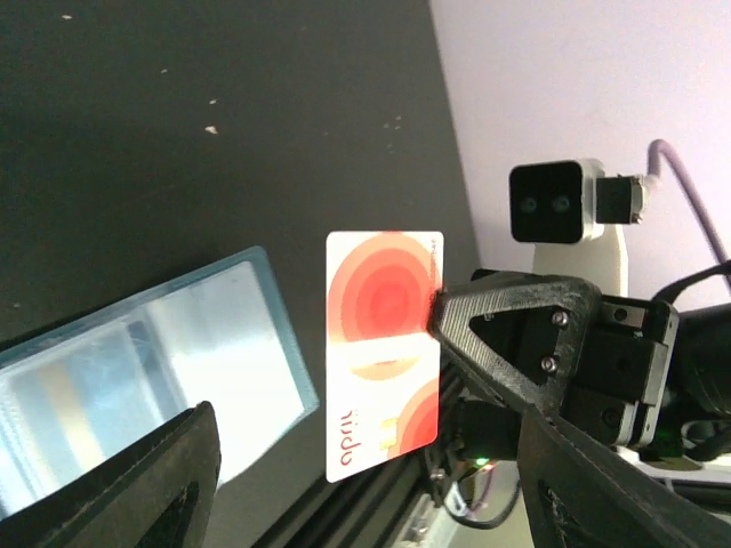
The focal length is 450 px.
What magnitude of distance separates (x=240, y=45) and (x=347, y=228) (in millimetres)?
151

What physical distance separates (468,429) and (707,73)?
21.94 inches

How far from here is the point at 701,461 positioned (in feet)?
0.926

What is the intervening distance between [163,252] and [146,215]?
19 millimetres

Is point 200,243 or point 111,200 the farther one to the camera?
point 200,243

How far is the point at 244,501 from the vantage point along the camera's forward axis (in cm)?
23.7

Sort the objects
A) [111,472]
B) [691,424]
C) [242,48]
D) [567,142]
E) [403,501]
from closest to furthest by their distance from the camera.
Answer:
[111,472]
[691,424]
[242,48]
[403,501]
[567,142]

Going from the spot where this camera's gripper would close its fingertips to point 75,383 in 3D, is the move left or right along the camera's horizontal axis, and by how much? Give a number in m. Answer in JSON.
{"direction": "left", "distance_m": 0.108}

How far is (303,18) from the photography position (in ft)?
1.155

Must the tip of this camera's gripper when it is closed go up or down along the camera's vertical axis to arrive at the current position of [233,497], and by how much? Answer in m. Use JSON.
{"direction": "down", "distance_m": 0.081}

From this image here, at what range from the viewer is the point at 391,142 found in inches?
18.37

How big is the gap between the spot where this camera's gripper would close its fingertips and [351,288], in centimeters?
6.6

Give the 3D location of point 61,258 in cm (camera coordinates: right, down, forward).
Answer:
(-12.0, -0.8, 17.5)

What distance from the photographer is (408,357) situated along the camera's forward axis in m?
0.175

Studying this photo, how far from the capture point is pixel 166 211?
22.0 centimetres

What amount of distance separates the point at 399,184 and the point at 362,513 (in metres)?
0.307

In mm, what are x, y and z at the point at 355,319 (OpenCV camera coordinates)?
(-4, 15, 158)

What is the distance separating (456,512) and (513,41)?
658mm

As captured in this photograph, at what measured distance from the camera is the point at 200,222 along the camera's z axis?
0.779 feet

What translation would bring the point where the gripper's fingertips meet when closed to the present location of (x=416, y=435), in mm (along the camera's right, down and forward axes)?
(20, 32, 89)

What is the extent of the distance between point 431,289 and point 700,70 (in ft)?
2.117

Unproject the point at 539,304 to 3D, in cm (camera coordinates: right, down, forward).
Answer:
(7.4, 1.1, 19.2)

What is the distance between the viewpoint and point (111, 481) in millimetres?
63

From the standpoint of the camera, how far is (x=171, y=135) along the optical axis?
0.751 ft

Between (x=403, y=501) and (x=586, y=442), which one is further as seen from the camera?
(x=403, y=501)

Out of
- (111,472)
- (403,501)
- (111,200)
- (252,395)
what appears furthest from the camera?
(403,501)

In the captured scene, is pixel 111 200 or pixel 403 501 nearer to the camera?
pixel 111 200
